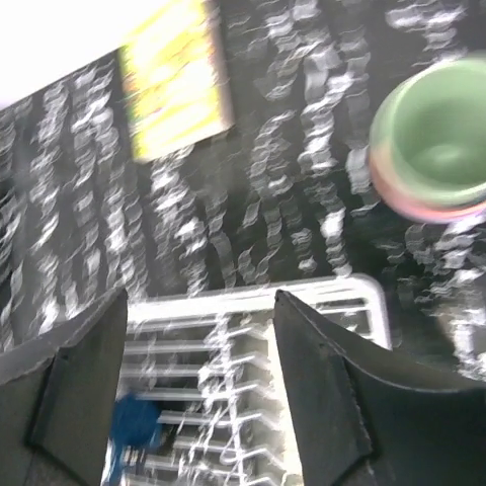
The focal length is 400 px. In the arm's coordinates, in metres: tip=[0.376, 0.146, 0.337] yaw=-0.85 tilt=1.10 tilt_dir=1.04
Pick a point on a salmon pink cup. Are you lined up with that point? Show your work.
Salmon pink cup: at (426, 207)
Where the gripper would land, going straight down: (360, 299)
Gap right in the image ≈ 0.073 m
Gap up in the image ≈ 0.058 m
Image right, in the arm's axes = (cos(yaw), sin(yaw)) = (cos(-0.85), sin(-0.85)) = (0.660, -0.751)
Image up, in the arm's axes = (-sin(yaw), cos(yaw)) = (0.751, 0.660)
Move = gap right * image right + gap up * image up = 0.073 * (0.660, -0.751) + 0.058 * (0.751, 0.660) = (0.092, -0.017) m
New position = tip + move = (0.376, 0.146) + (0.092, -0.017) = (0.468, 0.129) m
Distance to move = sqrt(0.092^2 + (-0.017)^2) = 0.094 m
Lined up (within 0.02 m)? 0.094 >= 0.02, so no
